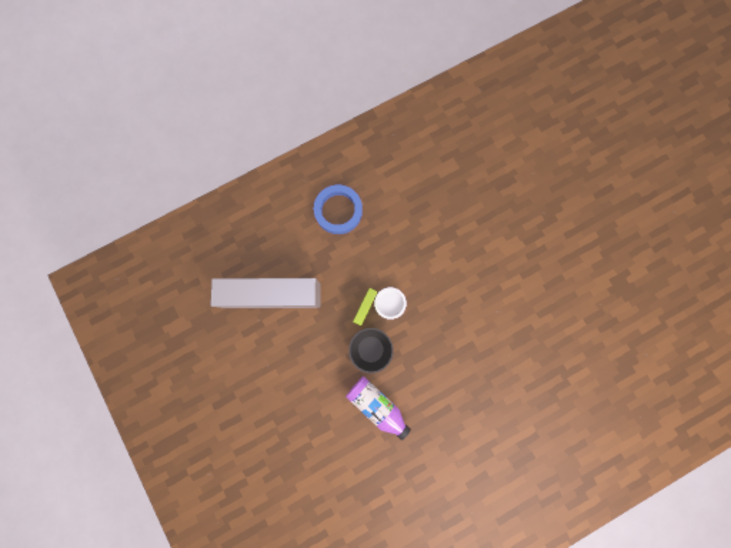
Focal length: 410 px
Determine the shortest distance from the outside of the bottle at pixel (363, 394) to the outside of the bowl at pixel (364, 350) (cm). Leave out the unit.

1.3

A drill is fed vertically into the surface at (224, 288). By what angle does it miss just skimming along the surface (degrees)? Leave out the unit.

90

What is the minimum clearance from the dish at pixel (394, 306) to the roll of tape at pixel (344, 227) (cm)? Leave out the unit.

15.2

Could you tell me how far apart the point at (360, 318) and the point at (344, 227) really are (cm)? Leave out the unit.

20.6

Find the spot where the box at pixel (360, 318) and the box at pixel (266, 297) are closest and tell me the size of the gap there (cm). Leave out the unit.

8.0

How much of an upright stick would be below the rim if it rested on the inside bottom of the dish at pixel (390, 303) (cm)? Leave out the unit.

1.6

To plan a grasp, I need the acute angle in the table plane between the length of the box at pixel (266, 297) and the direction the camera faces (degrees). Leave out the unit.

88

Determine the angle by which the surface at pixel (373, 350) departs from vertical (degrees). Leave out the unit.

89

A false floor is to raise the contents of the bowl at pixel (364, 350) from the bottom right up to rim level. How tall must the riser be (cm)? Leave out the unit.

4.3

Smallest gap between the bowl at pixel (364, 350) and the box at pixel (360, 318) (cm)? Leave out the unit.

0.9

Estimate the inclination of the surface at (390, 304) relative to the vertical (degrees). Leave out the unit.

89

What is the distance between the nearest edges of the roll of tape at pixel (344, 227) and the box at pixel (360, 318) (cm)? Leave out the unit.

13.9

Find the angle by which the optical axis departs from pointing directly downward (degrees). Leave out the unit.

8

